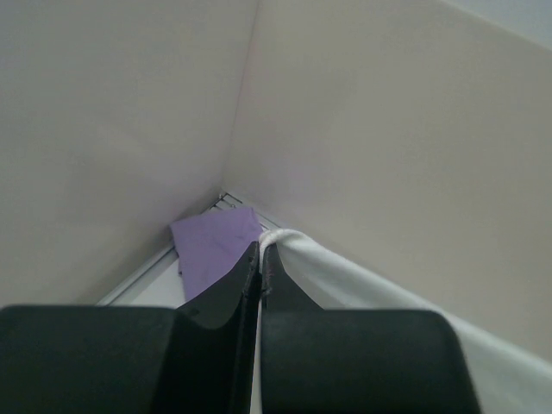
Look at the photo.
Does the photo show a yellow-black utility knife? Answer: no
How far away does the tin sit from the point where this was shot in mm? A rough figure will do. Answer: no tin in view
